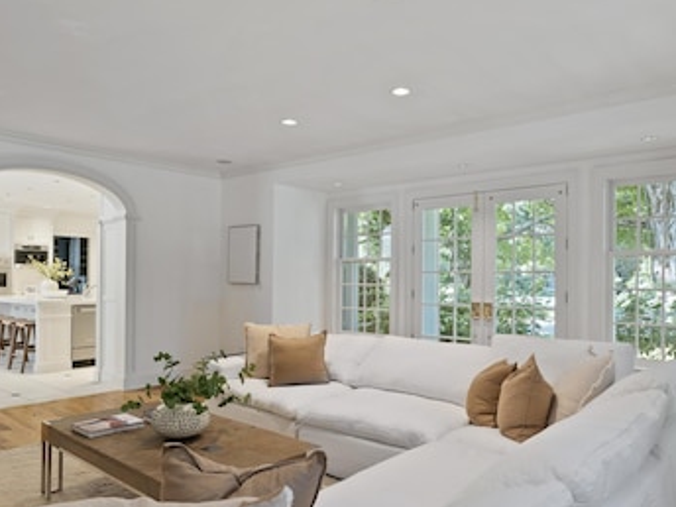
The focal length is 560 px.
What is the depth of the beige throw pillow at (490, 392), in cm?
303.3
